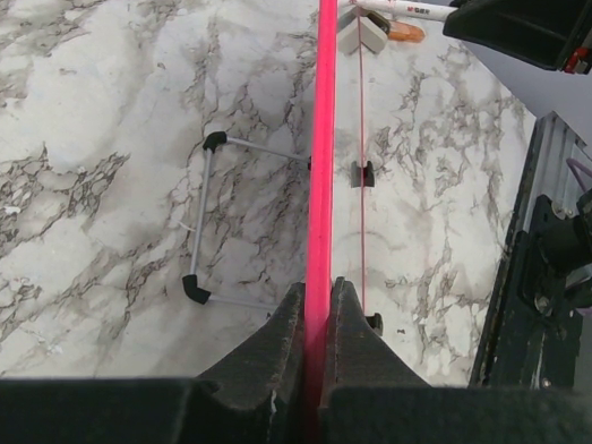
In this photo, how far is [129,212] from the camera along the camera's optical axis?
0.382 meters

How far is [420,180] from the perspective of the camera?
1.850 feet

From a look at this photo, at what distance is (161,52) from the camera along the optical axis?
18.14 inches

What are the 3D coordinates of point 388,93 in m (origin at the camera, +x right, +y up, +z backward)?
(0.117, 0.160, -0.605)

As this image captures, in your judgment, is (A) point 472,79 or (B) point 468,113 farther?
(A) point 472,79

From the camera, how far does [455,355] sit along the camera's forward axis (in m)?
0.477

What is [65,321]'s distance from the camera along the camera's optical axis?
330 mm

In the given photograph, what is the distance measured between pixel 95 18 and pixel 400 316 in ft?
1.252

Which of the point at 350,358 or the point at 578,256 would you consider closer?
the point at 350,358

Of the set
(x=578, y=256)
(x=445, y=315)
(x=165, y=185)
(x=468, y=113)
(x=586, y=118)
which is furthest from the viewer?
(x=586, y=118)

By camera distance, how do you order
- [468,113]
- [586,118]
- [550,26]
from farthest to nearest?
1. [586,118]
2. [468,113]
3. [550,26]

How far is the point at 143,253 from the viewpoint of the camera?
1.225 ft

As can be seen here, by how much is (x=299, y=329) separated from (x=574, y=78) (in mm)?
827

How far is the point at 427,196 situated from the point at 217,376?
0.511 m

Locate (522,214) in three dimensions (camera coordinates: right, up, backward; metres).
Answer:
(0.305, 0.010, -0.633)

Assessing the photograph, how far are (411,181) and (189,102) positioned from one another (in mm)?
258

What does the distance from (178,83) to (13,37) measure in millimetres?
126

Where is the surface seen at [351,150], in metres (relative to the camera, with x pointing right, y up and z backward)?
(0.061, 0.077, -0.527)

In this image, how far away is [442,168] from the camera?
596 mm

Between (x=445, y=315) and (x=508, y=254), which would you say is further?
(x=508, y=254)

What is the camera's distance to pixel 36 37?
0.407m

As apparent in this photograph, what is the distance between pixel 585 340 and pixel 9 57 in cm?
67.6

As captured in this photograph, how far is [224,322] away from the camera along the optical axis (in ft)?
1.242
